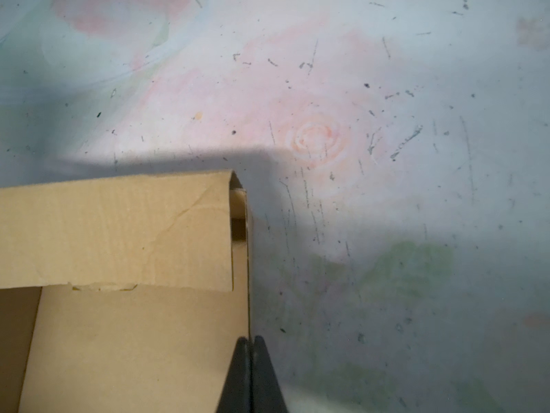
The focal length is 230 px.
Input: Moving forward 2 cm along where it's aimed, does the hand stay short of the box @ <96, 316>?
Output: yes
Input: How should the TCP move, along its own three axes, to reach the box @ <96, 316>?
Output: In the end effector's own frame, reaching the box @ <96, 316> takes a move of 3.8 in to the left, 1.3 in down and 1.8 in forward.
